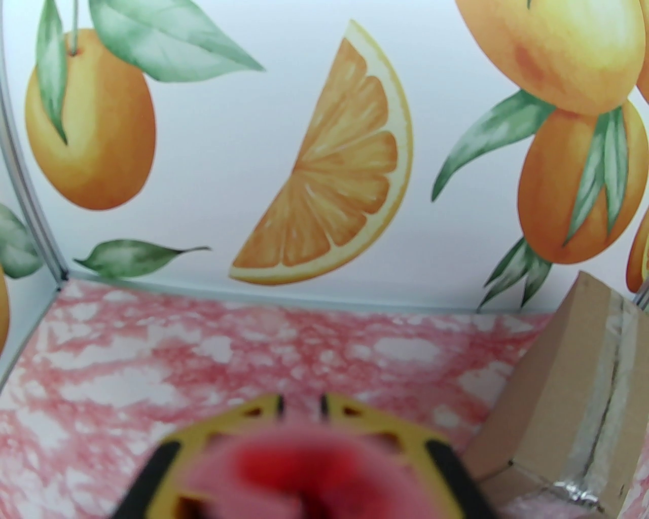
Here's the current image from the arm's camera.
Tell me if the spot at pixel (438, 149) is beyond 30 in from the camera. -> no
Tell me if the spot at pixel (249, 12) is beyond 6 in from the camera. -> yes
Tell me if the spot at pixel (260, 229) is beyond 7.1 in from the camera. -> yes
Tell me if the spot at pixel (261, 368) is beyond 30 in from the camera. -> no
